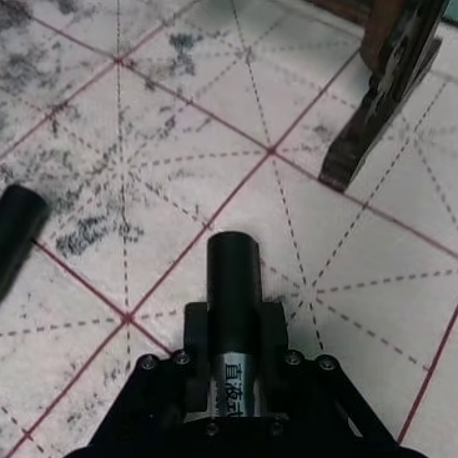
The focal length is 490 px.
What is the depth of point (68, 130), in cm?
24.1
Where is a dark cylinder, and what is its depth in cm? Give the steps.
Location: (233, 256)
Edge pixels: (234, 232), (234, 351)
Span in the image = 351 - 232 = 119 px
Physical span ≈ 4.0 cm
Distance = focal length · physical span / span in the image = 490 · 4.0 / 119 = 16.5 cm
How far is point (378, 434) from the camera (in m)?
0.116
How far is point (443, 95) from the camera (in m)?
0.253
